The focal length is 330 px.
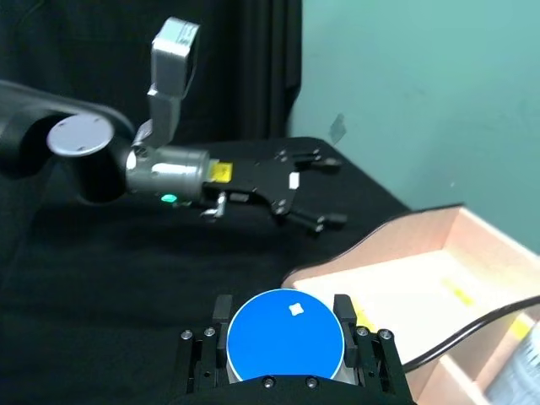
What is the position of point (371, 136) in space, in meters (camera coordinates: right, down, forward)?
(0.209, -0.134, 0.667)

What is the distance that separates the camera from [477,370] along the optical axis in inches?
9.80

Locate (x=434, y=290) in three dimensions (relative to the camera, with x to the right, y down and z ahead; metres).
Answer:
(0.152, 0.080, 0.300)

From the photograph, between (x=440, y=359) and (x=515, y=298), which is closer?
(x=440, y=359)

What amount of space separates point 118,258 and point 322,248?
277 mm

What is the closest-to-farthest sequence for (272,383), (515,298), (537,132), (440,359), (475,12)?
(272,383) → (440,359) → (515,298) → (537,132) → (475,12)

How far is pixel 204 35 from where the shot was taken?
855 millimetres

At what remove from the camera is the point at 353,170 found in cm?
70.0

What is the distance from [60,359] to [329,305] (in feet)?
0.848

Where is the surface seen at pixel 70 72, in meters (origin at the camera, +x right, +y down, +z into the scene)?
(-0.460, -0.305, 0.768)

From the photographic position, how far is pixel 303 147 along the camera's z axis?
0.794 metres

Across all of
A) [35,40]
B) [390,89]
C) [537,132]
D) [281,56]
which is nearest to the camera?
[537,132]

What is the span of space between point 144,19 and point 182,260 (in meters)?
0.638

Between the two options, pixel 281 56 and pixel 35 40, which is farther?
pixel 281 56

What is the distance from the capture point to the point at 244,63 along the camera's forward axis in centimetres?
91.8

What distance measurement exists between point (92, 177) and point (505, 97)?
485mm

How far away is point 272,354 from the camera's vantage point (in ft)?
0.426

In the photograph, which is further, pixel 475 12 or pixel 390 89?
pixel 390 89

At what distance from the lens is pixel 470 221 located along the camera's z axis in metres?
0.312

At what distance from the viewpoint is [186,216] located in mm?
520

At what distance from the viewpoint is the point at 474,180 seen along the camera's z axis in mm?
460

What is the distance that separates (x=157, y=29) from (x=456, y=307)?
841 millimetres

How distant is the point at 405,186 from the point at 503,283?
12.75 inches
